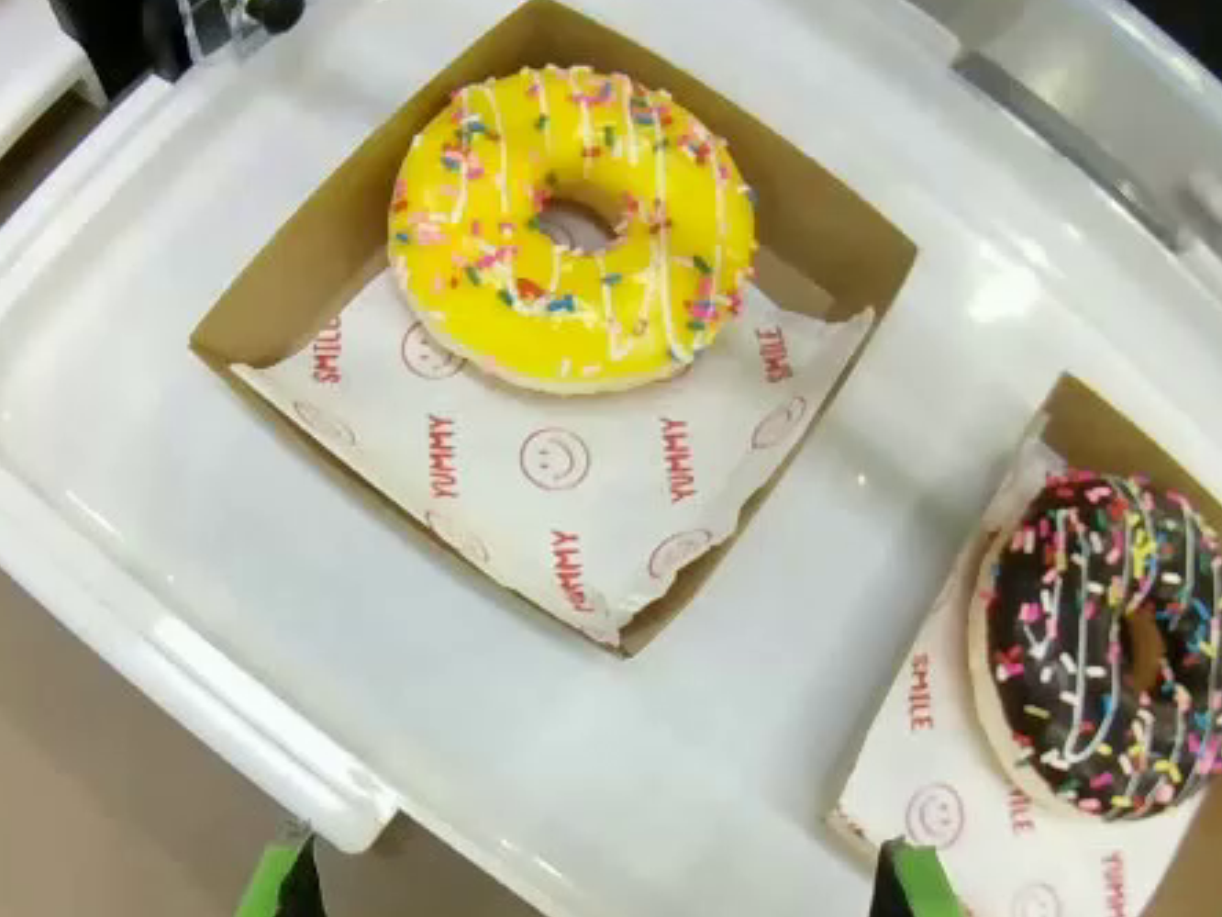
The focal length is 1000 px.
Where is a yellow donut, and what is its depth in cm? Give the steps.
Location: (554, 318)
Endpoints: (401, 177), (740, 282)
Apparent span = sqrt((740 - 401)^2 + (282 - 177)^2) = 355 px
True span ≈ 8.9 cm
Distance from the camera = focal length * true span / apparent span = 1000 * 8.9 / 355 = 25.1 cm
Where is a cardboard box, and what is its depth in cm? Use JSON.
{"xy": [835, 262], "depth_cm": 25.6}
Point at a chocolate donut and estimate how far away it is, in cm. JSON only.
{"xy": [1110, 656], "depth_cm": 22.1}
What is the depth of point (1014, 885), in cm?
24.5
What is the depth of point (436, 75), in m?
0.239
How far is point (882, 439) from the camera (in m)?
0.255
